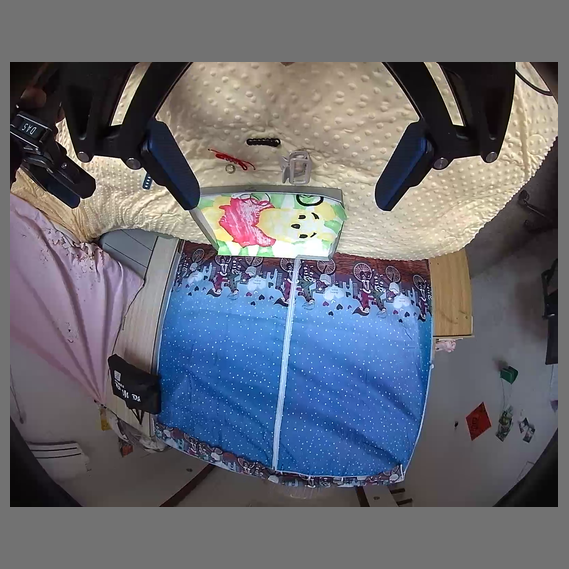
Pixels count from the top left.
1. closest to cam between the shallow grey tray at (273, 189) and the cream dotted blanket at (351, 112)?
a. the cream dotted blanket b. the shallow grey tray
a. the cream dotted blanket
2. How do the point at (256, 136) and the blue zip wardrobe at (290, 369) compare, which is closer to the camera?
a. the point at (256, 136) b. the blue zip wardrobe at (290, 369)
a. the point at (256, 136)
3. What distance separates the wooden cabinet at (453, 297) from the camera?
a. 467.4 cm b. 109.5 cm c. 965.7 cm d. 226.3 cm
b. 109.5 cm
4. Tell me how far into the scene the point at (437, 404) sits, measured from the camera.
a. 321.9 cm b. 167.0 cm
b. 167.0 cm
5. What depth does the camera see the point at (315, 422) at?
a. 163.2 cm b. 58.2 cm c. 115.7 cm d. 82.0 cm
d. 82.0 cm
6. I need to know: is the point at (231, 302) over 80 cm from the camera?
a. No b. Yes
b. Yes
